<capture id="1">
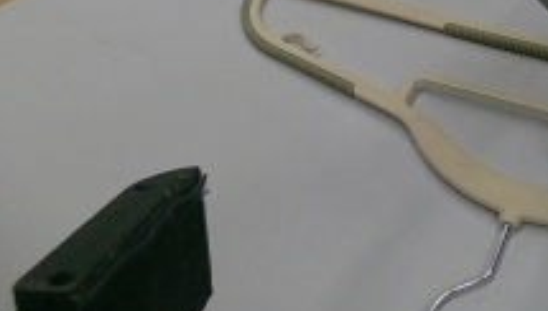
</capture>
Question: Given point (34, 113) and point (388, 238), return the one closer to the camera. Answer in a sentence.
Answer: Between point (388, 238) and point (34, 113), the nearer to the camera turns out to be point (388, 238).

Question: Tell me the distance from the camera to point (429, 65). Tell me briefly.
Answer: In camera coordinates, point (429, 65) has a depth of 31.0cm.

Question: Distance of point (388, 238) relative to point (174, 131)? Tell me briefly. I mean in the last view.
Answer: Taking depth into account, point (174, 131) and point (388, 238) are 13.2cm apart.

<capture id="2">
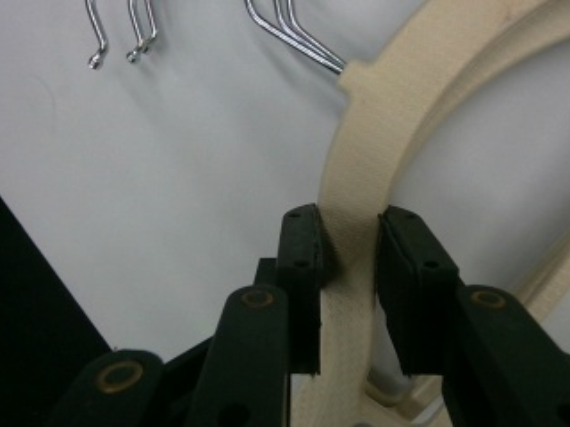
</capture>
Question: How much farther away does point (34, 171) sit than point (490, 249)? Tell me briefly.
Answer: Measured from the camera, point (34, 171) sits behind point (490, 249) by 4.0cm.

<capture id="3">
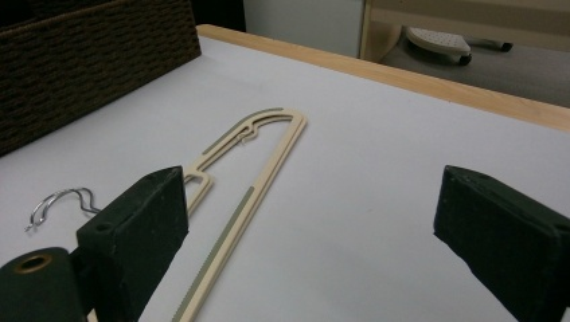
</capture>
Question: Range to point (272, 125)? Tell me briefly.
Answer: Point (272, 125) appears at a camera distance of 37.2cm.

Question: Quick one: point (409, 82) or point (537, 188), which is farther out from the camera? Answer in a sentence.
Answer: Of point (537, 188) and point (409, 82), the one sitting further away is point (409, 82).

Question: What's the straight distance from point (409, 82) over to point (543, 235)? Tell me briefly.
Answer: Point (409, 82) and point (543, 235) sit about 44.6cm from each other.

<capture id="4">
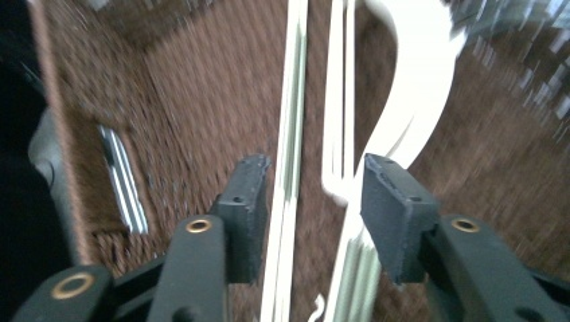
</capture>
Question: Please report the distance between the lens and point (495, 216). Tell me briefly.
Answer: From the viewpoint of this photo, point (495, 216) is 18.9cm away.

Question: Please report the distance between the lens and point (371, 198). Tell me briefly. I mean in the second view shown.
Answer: The camera depth at point (371, 198) is 8.8cm.

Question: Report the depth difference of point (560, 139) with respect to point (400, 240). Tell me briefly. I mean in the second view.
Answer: With point (400, 240) set to zero depth, point (560, 139) sits at 2.3cm.

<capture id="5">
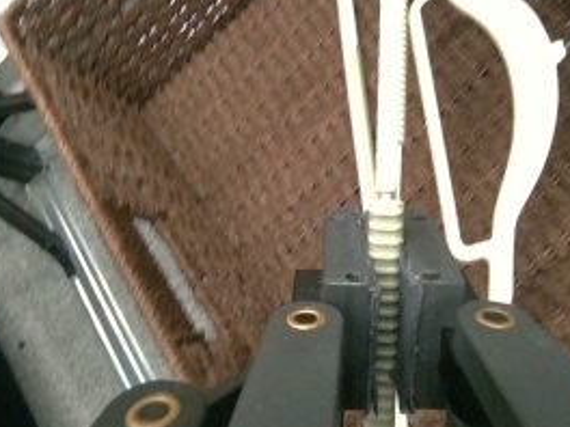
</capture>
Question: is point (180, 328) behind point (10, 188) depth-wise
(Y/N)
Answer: N

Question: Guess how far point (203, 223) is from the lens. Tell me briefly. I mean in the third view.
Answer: Point (203, 223) has a depth from the camera of 27.0cm.

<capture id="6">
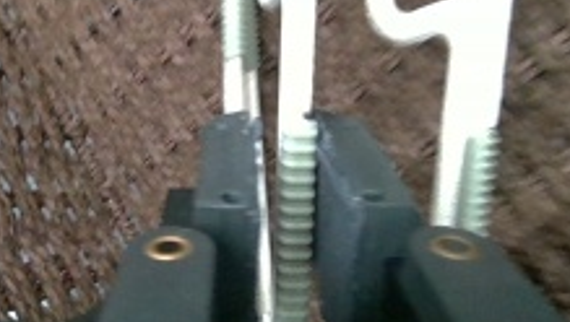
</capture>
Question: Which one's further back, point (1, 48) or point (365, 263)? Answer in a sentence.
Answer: Of point (1, 48) and point (365, 263), the more distant from the viewpoint is point (1, 48).

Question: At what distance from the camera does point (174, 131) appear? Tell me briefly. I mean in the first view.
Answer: Looking through the camera, point (174, 131) is about 30.9cm away.

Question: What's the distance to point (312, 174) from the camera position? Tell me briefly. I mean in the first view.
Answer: The camera depth at point (312, 174) is 27.3cm.

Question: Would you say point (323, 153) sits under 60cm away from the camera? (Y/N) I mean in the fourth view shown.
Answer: Y

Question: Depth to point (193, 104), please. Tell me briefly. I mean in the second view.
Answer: The photo places point (193, 104) at a depth of 13.0cm.

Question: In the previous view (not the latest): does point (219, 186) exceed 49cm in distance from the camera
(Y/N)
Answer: N

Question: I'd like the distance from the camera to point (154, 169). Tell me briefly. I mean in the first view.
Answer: The photo places point (154, 169) at a depth of 29.4cm.

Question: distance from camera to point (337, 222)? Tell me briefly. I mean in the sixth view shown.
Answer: The estimated depth of point (337, 222) from the camera is 8.5cm.

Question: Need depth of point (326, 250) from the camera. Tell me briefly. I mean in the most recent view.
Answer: The camera sees point (326, 250) at a depth of 9.1cm.

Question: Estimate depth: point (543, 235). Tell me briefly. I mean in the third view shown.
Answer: In camera coordinates, point (543, 235) has a depth of 6.2cm.

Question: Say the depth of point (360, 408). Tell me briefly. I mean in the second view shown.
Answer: The photo places point (360, 408) at a depth of 10.4cm.

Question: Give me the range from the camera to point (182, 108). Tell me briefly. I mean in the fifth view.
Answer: The range from the camera to point (182, 108) is 37.4cm.

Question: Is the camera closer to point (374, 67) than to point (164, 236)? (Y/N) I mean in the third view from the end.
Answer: N

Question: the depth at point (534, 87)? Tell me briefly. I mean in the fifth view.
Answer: Measured from the camera, point (534, 87) is 19.3cm away.

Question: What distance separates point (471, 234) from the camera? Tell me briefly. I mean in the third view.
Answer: Point (471, 234) lies at roughly 8.3cm from the camera.

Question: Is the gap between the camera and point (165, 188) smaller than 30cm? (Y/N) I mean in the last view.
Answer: Y

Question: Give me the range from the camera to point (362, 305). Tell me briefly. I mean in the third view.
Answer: Looking through the camera, point (362, 305) is about 21.0cm away.

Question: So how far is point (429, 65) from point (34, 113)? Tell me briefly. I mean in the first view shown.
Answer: The distance separating point (429, 65) and point (34, 113) is roughly 22.5cm.

